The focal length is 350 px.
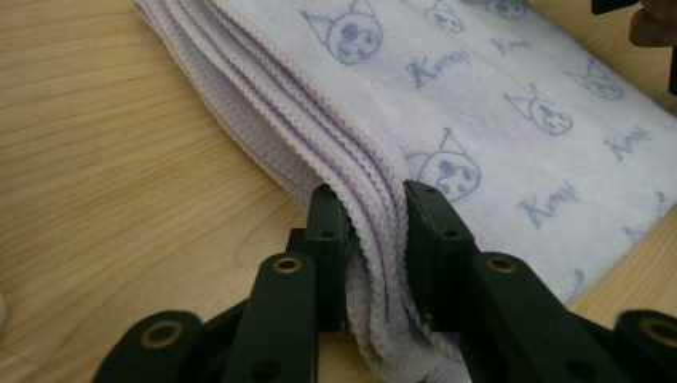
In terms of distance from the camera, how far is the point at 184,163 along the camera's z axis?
11.6 centimetres

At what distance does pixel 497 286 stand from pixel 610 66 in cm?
22.6

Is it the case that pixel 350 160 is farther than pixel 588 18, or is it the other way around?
pixel 588 18

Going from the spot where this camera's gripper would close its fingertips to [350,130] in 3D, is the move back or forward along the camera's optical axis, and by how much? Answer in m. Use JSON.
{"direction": "back", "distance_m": 0.022}

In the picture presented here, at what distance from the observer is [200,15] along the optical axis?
0.348ft

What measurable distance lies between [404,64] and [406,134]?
0.086 ft

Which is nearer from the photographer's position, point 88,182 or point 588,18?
point 88,182

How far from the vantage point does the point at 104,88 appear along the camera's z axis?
0.402 feet

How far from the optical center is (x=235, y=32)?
0.326 ft

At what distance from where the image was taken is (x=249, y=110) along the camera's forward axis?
101 millimetres

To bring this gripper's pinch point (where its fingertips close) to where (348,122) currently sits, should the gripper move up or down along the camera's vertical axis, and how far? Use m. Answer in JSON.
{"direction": "up", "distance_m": 0.026}

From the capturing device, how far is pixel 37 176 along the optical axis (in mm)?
103

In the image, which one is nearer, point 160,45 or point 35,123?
point 35,123

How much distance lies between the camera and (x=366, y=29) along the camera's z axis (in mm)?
113

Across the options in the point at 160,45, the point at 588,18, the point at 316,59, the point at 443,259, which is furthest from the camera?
the point at 588,18

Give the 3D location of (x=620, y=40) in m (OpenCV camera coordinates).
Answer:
(0.189, -0.102, 0.231)

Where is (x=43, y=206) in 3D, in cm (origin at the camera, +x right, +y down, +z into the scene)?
(-8.5, 0.4, 9.9)

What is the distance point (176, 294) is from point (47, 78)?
9.1cm

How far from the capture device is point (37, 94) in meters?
0.12

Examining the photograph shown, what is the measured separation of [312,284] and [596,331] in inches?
1.99

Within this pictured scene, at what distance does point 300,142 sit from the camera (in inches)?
3.61

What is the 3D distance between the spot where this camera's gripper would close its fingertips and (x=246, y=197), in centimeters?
4.1

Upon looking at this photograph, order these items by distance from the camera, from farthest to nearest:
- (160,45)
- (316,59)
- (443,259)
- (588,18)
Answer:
(588,18), (160,45), (316,59), (443,259)

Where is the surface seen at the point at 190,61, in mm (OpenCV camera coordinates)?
(-46, -40, 107)

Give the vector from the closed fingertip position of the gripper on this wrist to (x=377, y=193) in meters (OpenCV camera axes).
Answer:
(0.000, -0.007, -0.024)

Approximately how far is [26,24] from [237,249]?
0.12 m

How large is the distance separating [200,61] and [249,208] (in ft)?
0.16
